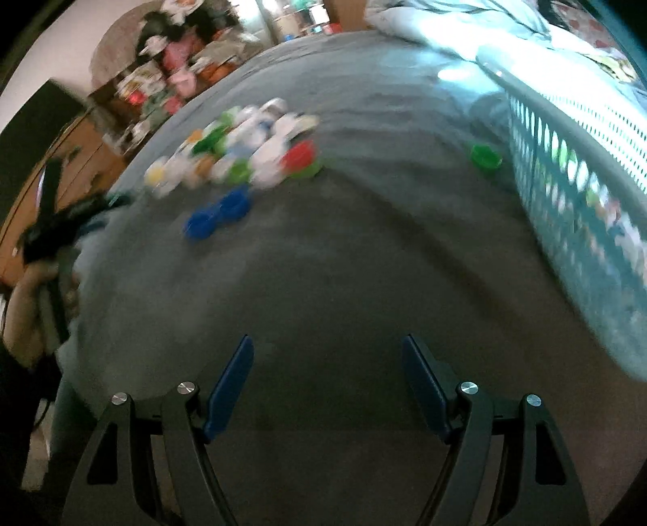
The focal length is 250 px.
<question>Which has more distance from the camera: the single green cap located at (485,156) or pixel (523,347)? Answer in JSON.</question>
<answer>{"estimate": "single green cap located at (485,156)"}</answer>
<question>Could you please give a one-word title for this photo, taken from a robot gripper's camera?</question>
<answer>Sorting</answer>
<question>Please report the distance between the lens and the red cap located at (299,156). [cm] Answer in JSON.</question>
<answer>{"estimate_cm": 18.0}</answer>
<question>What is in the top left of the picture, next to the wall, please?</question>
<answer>A bunch of flowers</answer>
<question>Depth of pixel (286,86) from the viewer, in cm? Answer in JSON.</question>
<answer>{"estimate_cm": 36.3}</answer>
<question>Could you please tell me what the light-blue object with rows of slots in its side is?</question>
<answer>A plastic basket</answer>
